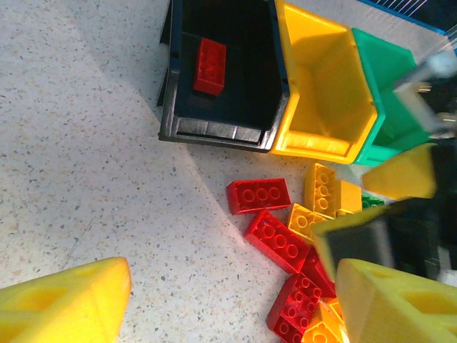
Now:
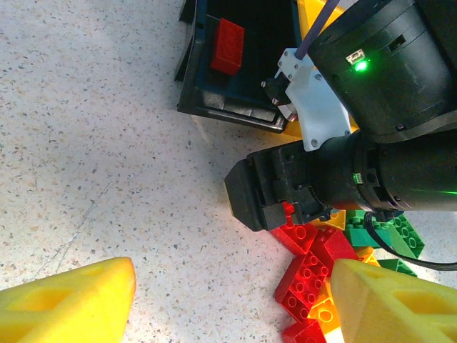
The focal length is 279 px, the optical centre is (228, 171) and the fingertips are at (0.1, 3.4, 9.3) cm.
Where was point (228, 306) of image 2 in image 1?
[219, 336]
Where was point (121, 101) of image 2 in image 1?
[102, 132]
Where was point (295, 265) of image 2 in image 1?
[288, 286]
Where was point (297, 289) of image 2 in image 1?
[289, 314]
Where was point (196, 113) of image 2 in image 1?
[178, 141]
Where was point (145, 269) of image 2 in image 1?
[132, 305]
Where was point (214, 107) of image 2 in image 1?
[196, 133]
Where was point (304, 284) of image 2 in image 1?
[296, 308]
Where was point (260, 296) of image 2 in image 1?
[252, 323]
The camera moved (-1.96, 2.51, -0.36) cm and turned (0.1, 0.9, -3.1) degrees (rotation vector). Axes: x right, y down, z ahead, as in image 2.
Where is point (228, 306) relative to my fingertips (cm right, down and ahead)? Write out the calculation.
Same point in image 1: (219, 336)
Lens distortion: small
Without the rotation = (219, 336) rotated by (-0.1, -0.9, 3.1) degrees = (206, 336)
Shift in y = 336 - 306 = 30 px
Pixels from centre = 336 - 171 = 165 px
Depth = (focal length * move down - pixels from centre * move ahead) / shift = (279 * 2.51 - 165 * (-0.36)) / 30 = (700.29 - (-59.4)) / 30 = 759.69 / 30 = 25.3 cm
Right of the camera: about 0.0 cm
Down from the camera: about 12.4 cm
Offset = (right, down, depth) - fingertips = (0.0, 12.4, 25.3) - (0.1, 3.4, 9.3) = (-0.1, 9.0, 16.0) cm
Between the fingers? no
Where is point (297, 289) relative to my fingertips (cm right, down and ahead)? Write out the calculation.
Same point in image 1: (289, 314)
Lens distortion: small
Without the rotation = (289, 314) rotated by (-0.1, -0.9, 3.1) degrees = (277, 317)
Shift in y = 317 - 289 = 28 px
Pixels from centre = 317 - 171 = 146 px
Depth = (focal length * move down - pixels from centre * move ahead) / shift = (279 * 2.51 - 146 * (-0.36)) / 28 = (700.29 - (-52.56)) / 28 = 752.85 / 28 = 26.9 cm
Right of the camera = (x - centre x) * depth / focal length = (297 - 228) * 26.9 / 279 = 6.7 cm
Down from the camera = (y - centre y) * depth / focal length = (289 - 171) * 26.9 / 279 = 11.4 cm
Offset = (right, down, depth) - fingertips = (6.7, 11.4, 26.9) - (0.1, 3.4, 9.3) = (6.6, 8.0, 17.6) cm
Between the fingers? no
